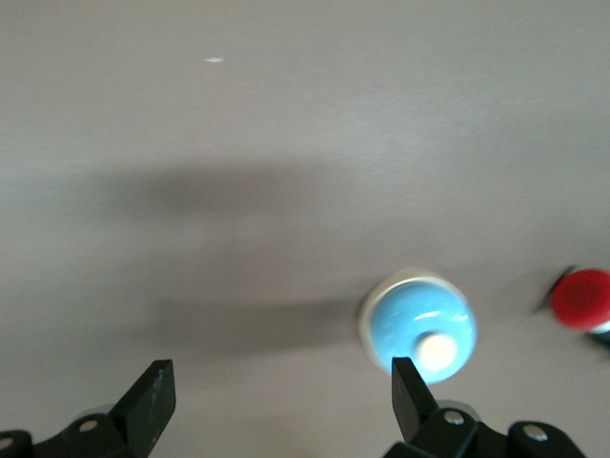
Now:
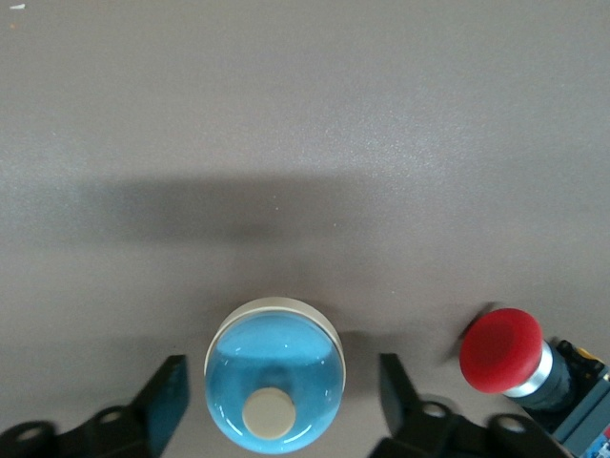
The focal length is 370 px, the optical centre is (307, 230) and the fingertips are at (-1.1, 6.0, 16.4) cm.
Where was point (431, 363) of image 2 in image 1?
[527, 312]
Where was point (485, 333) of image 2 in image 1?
[574, 287]
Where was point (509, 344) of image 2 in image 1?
[595, 295]
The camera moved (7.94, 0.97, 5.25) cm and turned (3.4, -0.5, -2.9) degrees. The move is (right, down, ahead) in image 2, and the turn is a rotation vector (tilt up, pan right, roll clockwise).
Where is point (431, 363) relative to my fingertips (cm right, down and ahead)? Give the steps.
In image 1: (527, 312)
Lens distortion: small
Corrected for the turn = (527, 312) rotated by (-3.4, 0.5, 2.9) degrees = (530, 347)
Disparity in x = 530 - 431 = 99 px
Pixels from centre = 530 - 307 = 223 px
Depth = (focal length * move right - pixels from centre * move ahead) / disparity = (370 * 7.94 - 223 * 5.25) / 99 = (2937.8 - 1170.75) / 99 = 1767.05 / 99 = 17.8 cm
Right of the camera = (x - centre x) * depth / focal length = (431 - 307) * 17.8 / 370 = 6.0 cm
Down from the camera = (y - centre y) * depth / focal length = (363 - 230) * 17.8 / 370 = 6.4 cm
From the fingertips = (right, down, depth) - fingertips = (6.0, 6.4, 17.8) - (-1.1, 6.0, 16.4) = (7.1, 0.4, 1.4) cm
Between the fingers? no
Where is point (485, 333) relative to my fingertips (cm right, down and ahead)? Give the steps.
In image 1: (574, 287)
Lens distortion: small
Corrected for the turn = (574, 287) rotated by (-3.4, 0.5, 2.9) degrees = (578, 324)
Disparity in x = 578 - 485 = 93 px
Pixels from centre = 578 - 307 = 271 px
Depth = (focal length * move right - pixels from centre * move ahead) / disparity = (370 * 7.94 - 271 * 5.25) / 93 = (2937.8 - 1422.75) / 93 = 1515.05 / 93 = 16.3 cm
Right of the camera = (x - centre x) * depth / focal length = (485 - 307) * 16.3 / 370 = 7.8 cm
Down from the camera = (y - centre y) * depth / focal length = (333 - 230) * 16.3 / 370 = 4.5 cm
From the fingertips = (right, down, depth) - fingertips = (7.8, 4.5, 16.3) - (-1.1, 6.0, 16.4) = (8.9, -1.5, -0.1) cm
Between the fingers? no
